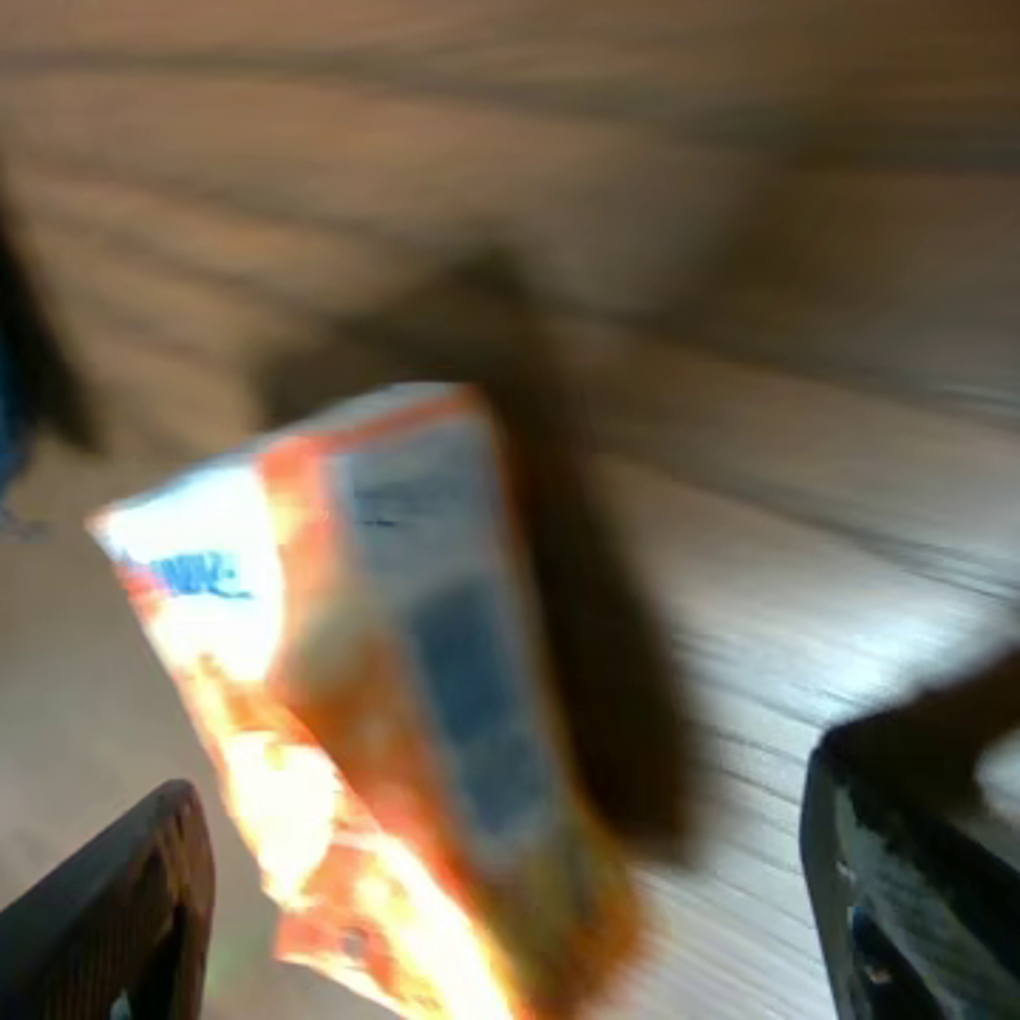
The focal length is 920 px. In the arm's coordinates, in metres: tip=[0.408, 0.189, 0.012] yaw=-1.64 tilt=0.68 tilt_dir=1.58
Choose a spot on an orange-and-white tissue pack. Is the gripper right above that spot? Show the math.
Orange-and-white tissue pack: pixel (324, 562)
Going straight down, the gripper lands at: (535, 790)
Offset right in the picture ≈ -0.019 m
Offset up in the picture ≈ 0.028 m
Picture right, in the arm's axes = (cos(yaw), sin(yaw)) = (cos(-1.64), sin(-1.64)) = (-0.069, -0.998)
Picture up, in the arm's axes = (-sin(yaw), cos(yaw)) = (0.998, -0.069)
Move = offset right × picture right + offset up × picture up = -0.019 × (-0.069, -0.998) + 0.028 × (0.998, -0.069) = (0.029, 0.017) m
Target = tip + move = (0.408, 0.189) + (0.029, 0.017) = (0.437, 0.206) m
Length of the move = √(0.029² + 0.017²) = 0.034 m
Lined up (within 0.02 m)? 0.034 ≥ 0.02, so no
